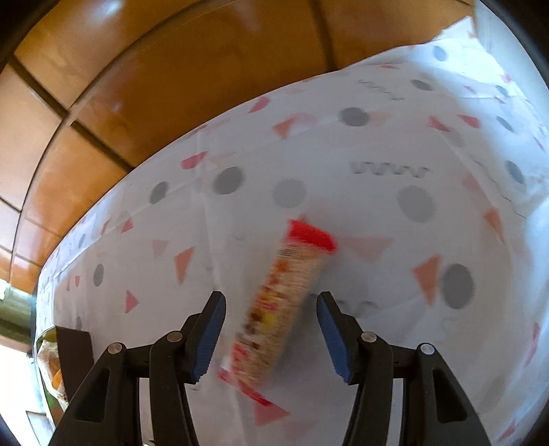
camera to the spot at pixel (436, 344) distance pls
88mm.
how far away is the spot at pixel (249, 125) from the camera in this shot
218mm.
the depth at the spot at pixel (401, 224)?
126mm.
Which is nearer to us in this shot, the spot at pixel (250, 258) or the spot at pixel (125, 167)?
The spot at pixel (250, 258).
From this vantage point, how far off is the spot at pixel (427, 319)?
97mm.
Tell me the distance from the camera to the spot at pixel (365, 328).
111mm.
